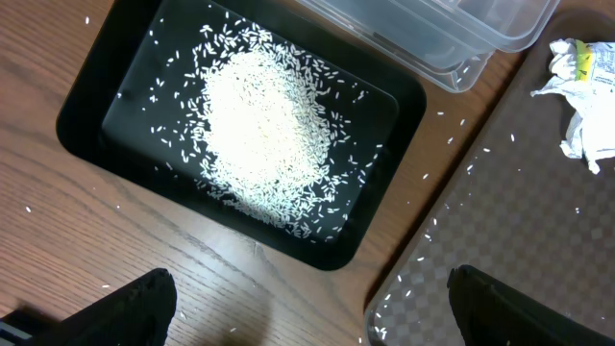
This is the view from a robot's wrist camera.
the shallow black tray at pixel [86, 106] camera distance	264 millimeters
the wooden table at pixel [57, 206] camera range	290 millimeters
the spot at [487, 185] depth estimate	318 millimeters
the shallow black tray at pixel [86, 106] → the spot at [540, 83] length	432 millimeters
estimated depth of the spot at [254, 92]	296 millimeters
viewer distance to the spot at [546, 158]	321 millimeters
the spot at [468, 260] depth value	319 millimeters
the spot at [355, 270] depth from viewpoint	313 millimeters
